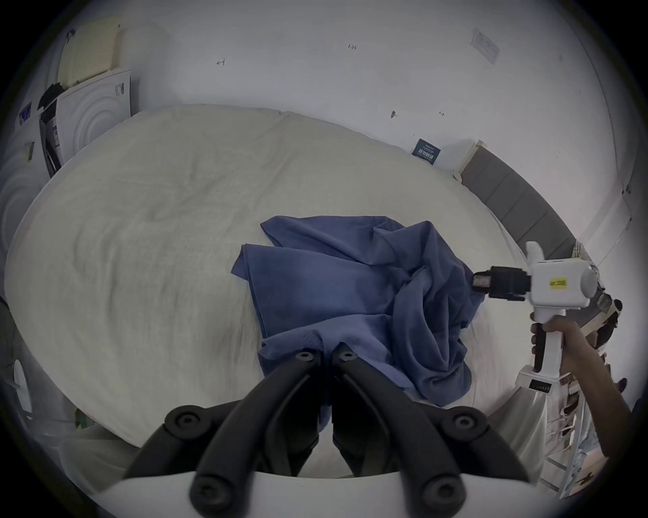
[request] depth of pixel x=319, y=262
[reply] Approx. 24.5 centimeters.
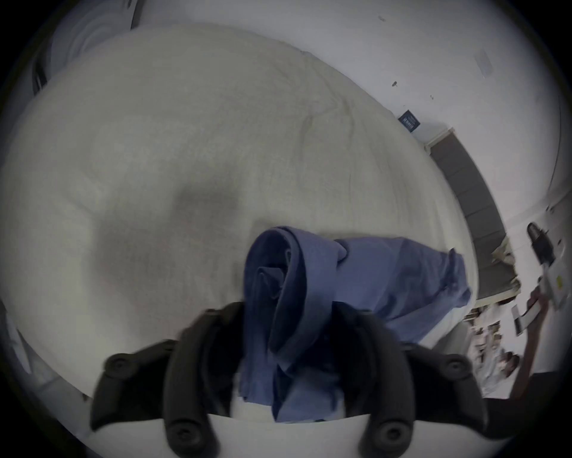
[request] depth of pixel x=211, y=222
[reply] Approx. 11.3 centimeters.
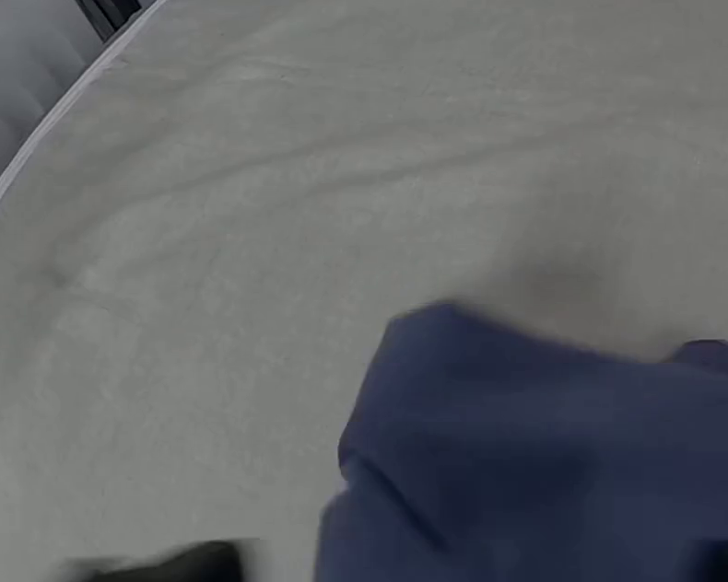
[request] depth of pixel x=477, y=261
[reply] Approx. 22.4 centimeters.
